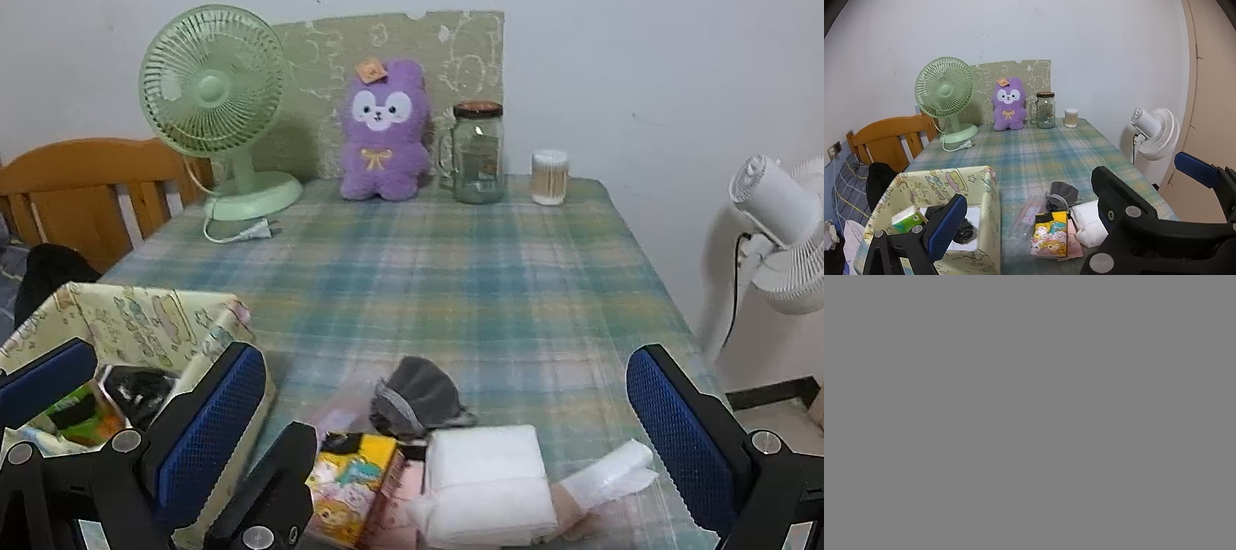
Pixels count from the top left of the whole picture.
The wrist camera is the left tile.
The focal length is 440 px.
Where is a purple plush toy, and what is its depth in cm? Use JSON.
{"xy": [382, 143], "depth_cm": 63.6}
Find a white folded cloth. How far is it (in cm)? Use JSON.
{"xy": [491, 487], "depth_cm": 21.4}
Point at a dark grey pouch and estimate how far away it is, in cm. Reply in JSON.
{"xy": [417, 391], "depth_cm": 27.7}
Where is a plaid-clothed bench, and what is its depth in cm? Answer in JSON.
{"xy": [449, 275], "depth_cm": 47.7}
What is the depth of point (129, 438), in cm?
6.3
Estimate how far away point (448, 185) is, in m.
0.716
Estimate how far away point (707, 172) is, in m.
0.720
